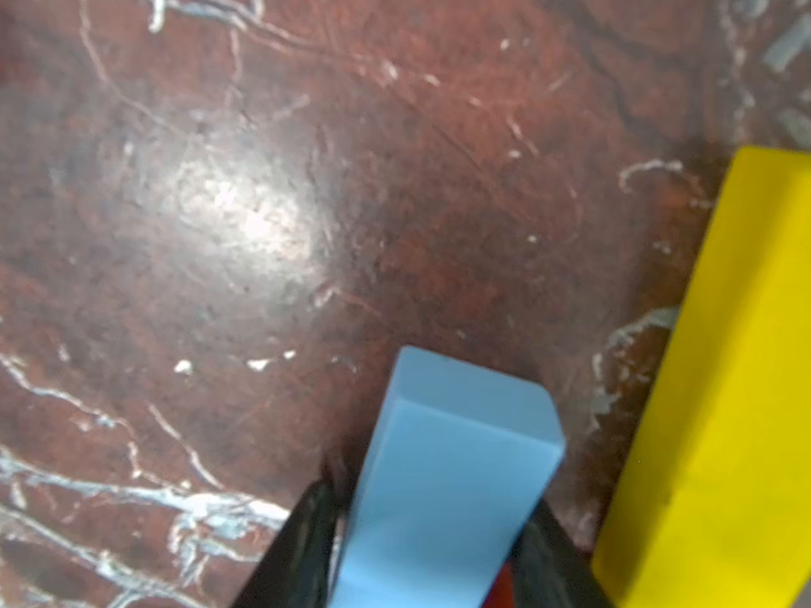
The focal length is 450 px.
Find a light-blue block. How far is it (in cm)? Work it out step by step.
Location: (463, 456)
Edges: (357, 486), (515, 536)
Size in pixels = √((515 - 357)² + (536 - 486)²) = 166 px
True size ≈ 3.0 cm
Depth = focal length · true size / size in pixels = 450 · 3.0 / 166 = 8.1 cm
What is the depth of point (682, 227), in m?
0.073
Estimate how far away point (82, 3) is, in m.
0.065
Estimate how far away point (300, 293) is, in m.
0.080
